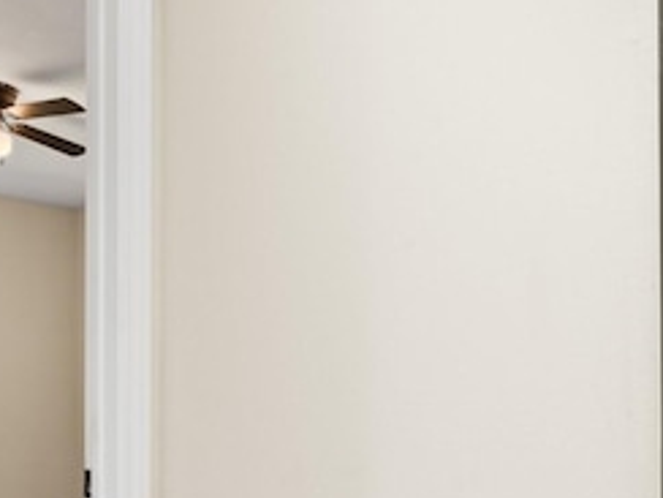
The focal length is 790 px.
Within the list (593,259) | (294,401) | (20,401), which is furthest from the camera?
(20,401)

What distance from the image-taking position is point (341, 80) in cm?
145

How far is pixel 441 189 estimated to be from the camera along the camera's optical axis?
1.28 m

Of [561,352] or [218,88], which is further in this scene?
[218,88]

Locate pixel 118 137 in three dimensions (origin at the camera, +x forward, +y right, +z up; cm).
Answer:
(172, -41, 21)

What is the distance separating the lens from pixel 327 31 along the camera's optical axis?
1484 mm

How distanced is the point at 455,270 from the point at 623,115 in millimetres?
338

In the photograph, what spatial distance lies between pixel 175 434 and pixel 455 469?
0.69 m

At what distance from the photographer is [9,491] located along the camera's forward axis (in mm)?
5995

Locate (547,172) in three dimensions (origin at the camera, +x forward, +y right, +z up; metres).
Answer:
(1.16, 0.32, 0.11)

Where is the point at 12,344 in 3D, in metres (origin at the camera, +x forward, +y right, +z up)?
(6.15, -2.29, -0.74)

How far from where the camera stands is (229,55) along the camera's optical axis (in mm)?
1660

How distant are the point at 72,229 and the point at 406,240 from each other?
5695mm

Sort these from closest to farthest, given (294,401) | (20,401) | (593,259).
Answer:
(593,259) → (294,401) → (20,401)

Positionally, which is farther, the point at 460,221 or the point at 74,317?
the point at 74,317

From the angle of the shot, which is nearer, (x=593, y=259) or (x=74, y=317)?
(x=593, y=259)

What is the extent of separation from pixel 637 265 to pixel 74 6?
2.54 metres

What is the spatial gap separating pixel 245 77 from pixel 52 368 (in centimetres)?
529

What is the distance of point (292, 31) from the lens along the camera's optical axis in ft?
5.08

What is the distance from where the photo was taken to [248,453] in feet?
4.94

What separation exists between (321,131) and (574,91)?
0.48 metres

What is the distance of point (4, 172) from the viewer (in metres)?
5.47

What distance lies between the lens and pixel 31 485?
20.1 feet
